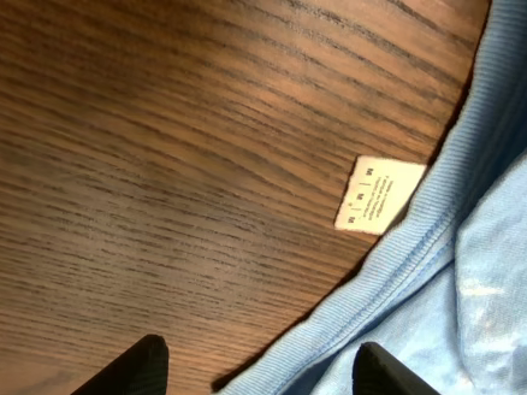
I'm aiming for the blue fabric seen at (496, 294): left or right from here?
The answer is right.
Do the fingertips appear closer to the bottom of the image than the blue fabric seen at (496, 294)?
Yes.
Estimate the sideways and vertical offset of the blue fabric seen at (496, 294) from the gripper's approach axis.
It's 9.3 cm right and 2.3 cm down.
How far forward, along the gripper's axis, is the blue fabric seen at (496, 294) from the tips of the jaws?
Still 5.4 cm.
